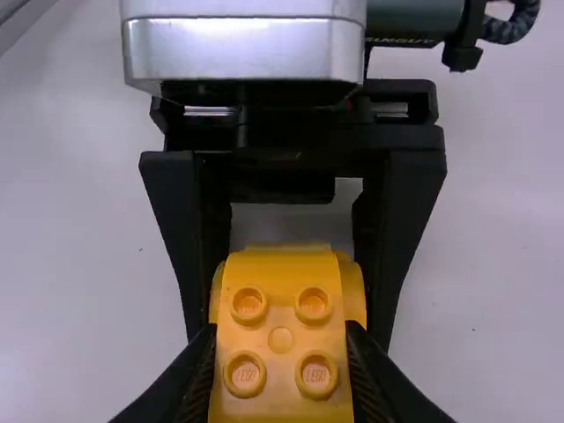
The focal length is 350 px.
Operator: What's the range from the camera to the car near <279, 304>? Reply in plain English.
Robot: About 9.1cm from the camera.
Operator: Looking at this photo, would you say the surface at <73, 166> is nearer to the camera than the surface at <252, 38>? Return a boolean.
Robot: False
Operator: What's the depth to the surface at <547, 344>? Reply in plain English.
Robot: Depth: 13.5cm.
Operator: For this image, determine the depth of the surface at <76, 258>. Reply in plain English.
Robot: Close to 16.8cm.
Operator: Based on this photo, what's the distance between the car near <279, 304> and the surface at <547, 344>? Reply in plain English.
Robot: Estimated: 11.7cm.
